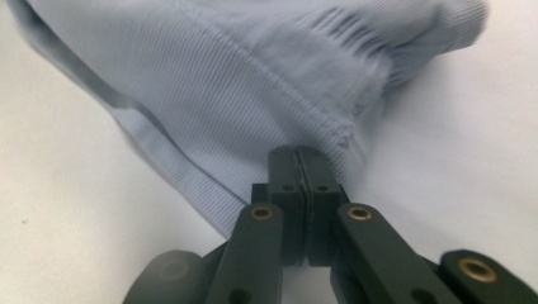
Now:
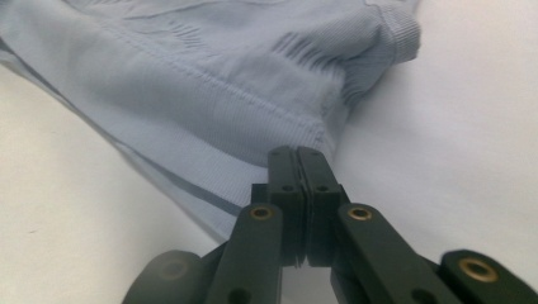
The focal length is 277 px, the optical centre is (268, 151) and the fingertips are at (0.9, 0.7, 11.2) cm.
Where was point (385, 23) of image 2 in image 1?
[446, 1]
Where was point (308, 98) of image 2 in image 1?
[342, 94]
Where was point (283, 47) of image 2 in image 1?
[326, 23]
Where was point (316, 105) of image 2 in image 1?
[349, 103]
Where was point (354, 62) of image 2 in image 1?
[403, 50]
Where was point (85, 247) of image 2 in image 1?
[85, 242]
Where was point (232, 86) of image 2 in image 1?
[257, 61]
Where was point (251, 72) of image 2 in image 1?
[283, 49]
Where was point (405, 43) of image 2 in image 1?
[468, 26]
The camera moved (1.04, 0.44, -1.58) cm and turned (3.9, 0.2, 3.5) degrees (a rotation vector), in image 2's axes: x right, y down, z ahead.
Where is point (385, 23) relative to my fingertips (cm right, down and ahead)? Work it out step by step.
In image 1: (446, 1)
Lens distortion: small
With the camera's turn undone = (446, 1) rotated by (-3.9, -0.2, -3.5) degrees = (430, 15)
Shift in x = 430 - 385 = 45 px
Pixels from centre = 430 - 268 = 162 px
Depth = (focal length * move right - pixels from centre * move ahead) / shift = (277 * 1.04 - 162 * (-1.58)) / 45 = (288.08 - (-255.96)) / 45 = 544.04 / 45 = 12.1 cm
Right of the camera = (x - centre x) * depth / focal length = (385 - 268) * 12.1 / 277 = 5.1 cm
Down from the camera = (y - centre y) * depth / focal length = (23 - 151) * 12.1 / 277 = -5.6 cm
From the fingertips = (right, down, depth) - fingertips = (5.1, -5.6, 12.1) - (0.9, 0.7, 11.2) = (4.2, -6.3, 0.9) cm
Is that point where the fingertips would close? no
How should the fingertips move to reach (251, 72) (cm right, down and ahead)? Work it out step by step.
In image 1: (283, 49)
Lens distortion: small
With the camera's turn undone = (283, 49) rotated by (-3.9, -0.2, -3.5) degrees = (276, 69)
Shift in x = 276 - 251 = 25 px
Pixels from centre = 276 - 268 = 8 px
Depth = (focal length * move right - pixels from centre * move ahead) / shift = (277 * 1.04 - 8 * (-1.58)) / 25 = (288.08 - (-12.64)) / 25 = 300.72 / 25 = 12.0 cm
Right of the camera = (x - centre x) * depth / focal length = (251 - 268) * 12.0 / 277 = -0.7 cm
Down from the camera = (y - centre y) * depth / focal length = (72 - 151) * 12.0 / 277 = -3.4 cm
From the fingertips = (right, down, depth) - fingertips = (-0.7, -3.4, 12.0) - (0.9, 0.7, 11.2) = (-1.6, -4.1, 0.8) cm
Is that point where the fingertips would close? no
